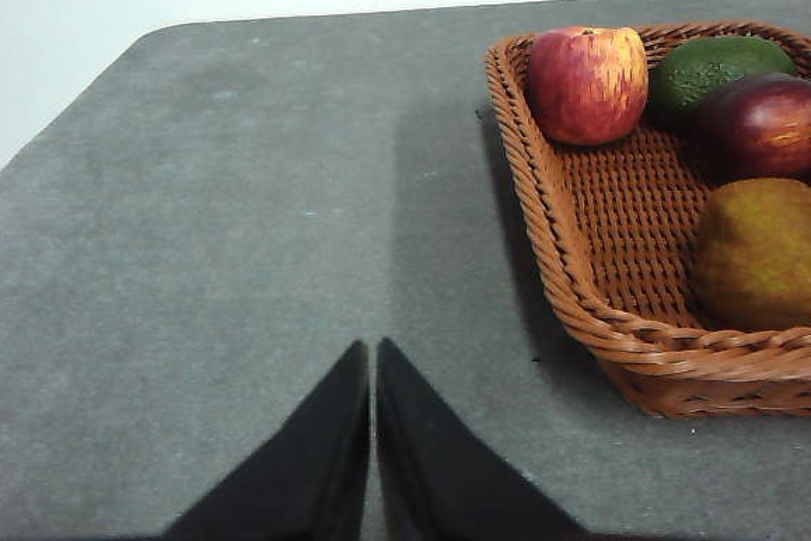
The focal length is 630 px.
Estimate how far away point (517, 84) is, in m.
0.398
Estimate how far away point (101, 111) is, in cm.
52.9
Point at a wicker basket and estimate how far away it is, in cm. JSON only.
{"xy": [610, 210], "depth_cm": 33.9}
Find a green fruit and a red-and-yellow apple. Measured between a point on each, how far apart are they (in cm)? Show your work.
Green fruit: at (703, 63), depth ≈ 37.4 cm
Red-and-yellow apple: at (588, 72), depth ≈ 35.8 cm
Difference across the image ≈ 7.2 cm
Depth difference = 37.4 − 35.8 = 1.6 cm
Total distance = √(difference across the image² + depth difference²) = √(7.2² + 1.6²) = 7.4 cm
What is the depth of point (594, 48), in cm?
36.1
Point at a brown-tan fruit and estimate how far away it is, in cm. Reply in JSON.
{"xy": [752, 243], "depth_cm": 24.0}
